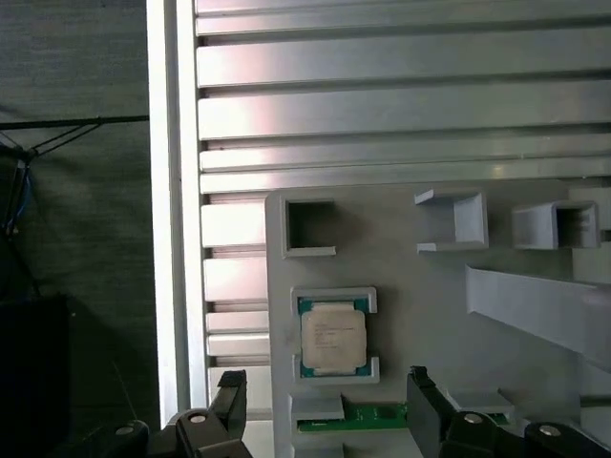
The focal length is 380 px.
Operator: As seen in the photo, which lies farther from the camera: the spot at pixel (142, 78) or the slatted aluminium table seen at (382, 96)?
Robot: the spot at pixel (142, 78)
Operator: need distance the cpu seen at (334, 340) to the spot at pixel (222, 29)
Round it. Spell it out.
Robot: ten inches
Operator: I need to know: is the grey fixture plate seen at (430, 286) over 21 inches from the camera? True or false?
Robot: false
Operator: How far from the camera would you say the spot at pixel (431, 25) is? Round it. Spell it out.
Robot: eleven inches
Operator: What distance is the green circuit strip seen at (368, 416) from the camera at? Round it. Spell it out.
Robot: ten inches
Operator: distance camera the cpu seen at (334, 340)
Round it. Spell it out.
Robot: ten inches
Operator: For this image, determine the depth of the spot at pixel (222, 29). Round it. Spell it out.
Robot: eleven inches
